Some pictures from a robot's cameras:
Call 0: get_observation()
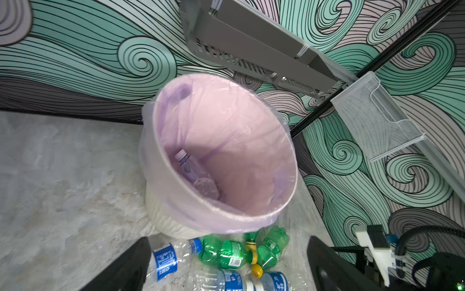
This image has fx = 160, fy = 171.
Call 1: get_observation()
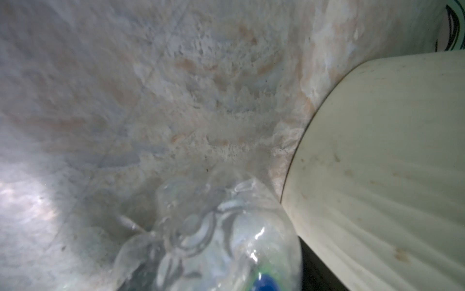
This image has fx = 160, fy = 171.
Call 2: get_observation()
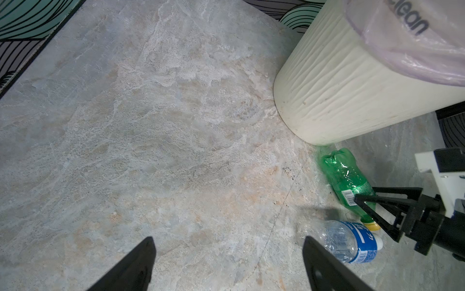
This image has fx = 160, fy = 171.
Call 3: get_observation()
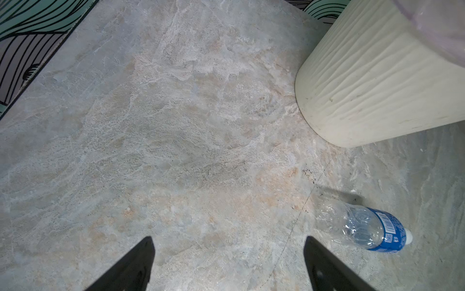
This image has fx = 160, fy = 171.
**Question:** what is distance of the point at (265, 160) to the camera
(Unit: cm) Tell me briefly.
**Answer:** 29.9 centimetres, roughly.

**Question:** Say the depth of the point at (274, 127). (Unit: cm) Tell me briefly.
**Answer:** Looks like 32.3 centimetres.

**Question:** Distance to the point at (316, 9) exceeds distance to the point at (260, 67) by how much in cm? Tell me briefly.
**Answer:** Just about 10.6 centimetres.

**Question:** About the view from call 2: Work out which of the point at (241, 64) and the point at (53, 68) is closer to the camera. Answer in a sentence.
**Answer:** The point at (53, 68) is nearer the lens.

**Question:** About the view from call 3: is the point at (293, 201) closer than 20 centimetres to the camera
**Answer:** no

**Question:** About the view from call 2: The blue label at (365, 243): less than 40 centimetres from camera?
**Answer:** yes

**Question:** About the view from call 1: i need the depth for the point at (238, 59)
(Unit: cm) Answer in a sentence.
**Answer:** It's about 8.0 centimetres away.

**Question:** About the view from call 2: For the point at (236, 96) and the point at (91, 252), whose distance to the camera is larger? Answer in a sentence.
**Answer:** The point at (236, 96) is further.

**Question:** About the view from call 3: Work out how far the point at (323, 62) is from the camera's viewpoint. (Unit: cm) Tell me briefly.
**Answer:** Approximately 27.7 centimetres.

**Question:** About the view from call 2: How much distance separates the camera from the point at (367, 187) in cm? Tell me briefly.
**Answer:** About 31.7 centimetres from the camera.

